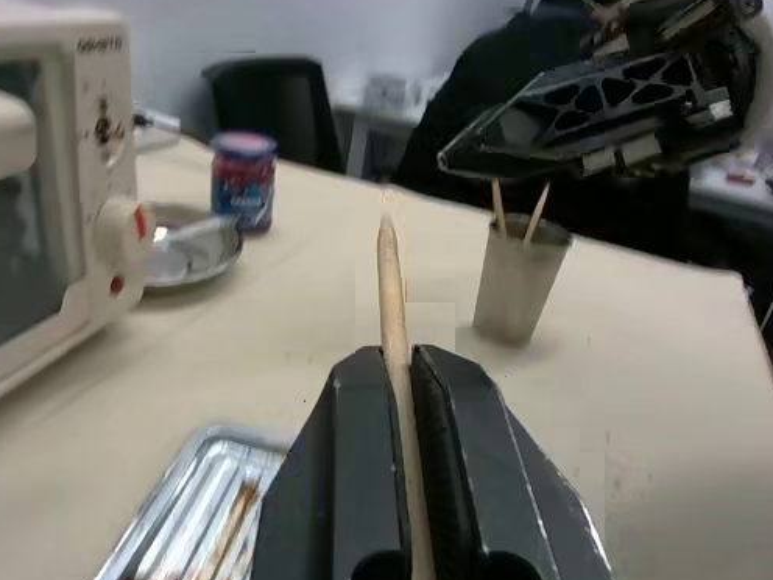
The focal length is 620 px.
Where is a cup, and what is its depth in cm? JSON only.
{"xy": [519, 272], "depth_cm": 44.7}
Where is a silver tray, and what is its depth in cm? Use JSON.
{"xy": [187, 546], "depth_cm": 26.4}
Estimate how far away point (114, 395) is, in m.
0.352
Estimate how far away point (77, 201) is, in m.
0.315
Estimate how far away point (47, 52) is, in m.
0.263
